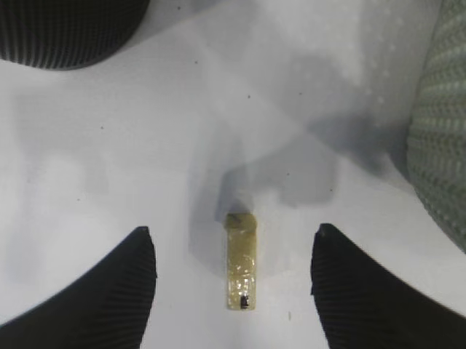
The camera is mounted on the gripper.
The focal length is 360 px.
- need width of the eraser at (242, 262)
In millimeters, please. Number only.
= 11
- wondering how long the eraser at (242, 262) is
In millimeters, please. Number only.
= 37
